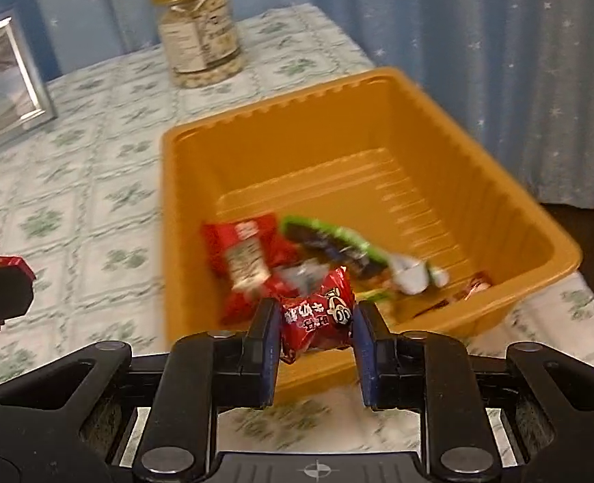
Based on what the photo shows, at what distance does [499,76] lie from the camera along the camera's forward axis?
1.053 metres

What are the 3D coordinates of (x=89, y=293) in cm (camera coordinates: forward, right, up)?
(38.5, -16.5, -4.4)

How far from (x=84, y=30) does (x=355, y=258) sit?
2.279 feet

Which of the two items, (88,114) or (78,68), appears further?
(78,68)

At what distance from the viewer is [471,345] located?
0.935 ft

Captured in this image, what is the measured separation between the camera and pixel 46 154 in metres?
0.573

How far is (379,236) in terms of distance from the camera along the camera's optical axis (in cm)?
37.4

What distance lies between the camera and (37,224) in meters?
0.466

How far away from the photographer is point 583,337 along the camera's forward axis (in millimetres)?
267

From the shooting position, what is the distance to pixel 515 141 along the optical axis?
1253 millimetres

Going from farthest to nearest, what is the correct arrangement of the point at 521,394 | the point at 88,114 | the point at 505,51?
the point at 505,51, the point at 88,114, the point at 521,394

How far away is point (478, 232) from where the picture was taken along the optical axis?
1.037 feet

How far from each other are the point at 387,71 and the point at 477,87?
63.1 centimetres

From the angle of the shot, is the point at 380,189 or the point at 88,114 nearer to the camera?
the point at 380,189

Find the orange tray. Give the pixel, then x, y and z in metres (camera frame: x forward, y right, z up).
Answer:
(359, 128), at (0.439, 0.055, 0.099)

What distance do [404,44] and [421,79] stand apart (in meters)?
0.097

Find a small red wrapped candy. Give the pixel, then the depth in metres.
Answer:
(318,314), 0.144 metres

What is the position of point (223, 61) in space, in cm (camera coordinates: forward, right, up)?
(61.1, -9.3, 22.3)

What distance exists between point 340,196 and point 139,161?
0.745 feet
